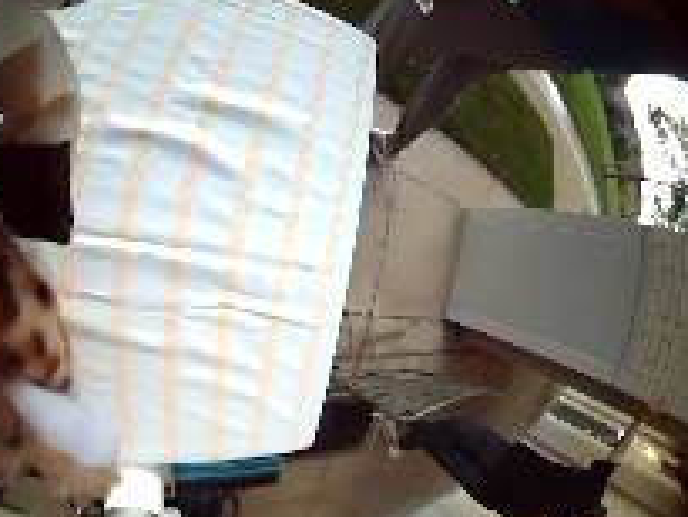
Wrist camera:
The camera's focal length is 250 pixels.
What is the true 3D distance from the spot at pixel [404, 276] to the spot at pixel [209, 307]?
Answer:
1.320 m.
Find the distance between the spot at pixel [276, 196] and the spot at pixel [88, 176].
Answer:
0.220 m.
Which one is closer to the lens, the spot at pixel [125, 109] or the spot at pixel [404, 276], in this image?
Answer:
The spot at pixel [125, 109].
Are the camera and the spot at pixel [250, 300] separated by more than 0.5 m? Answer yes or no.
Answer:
No.
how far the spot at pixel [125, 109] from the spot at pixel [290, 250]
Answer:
0.262 m.
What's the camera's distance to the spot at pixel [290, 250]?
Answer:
0.314 m.
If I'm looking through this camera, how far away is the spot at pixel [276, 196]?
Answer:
0.300 m.
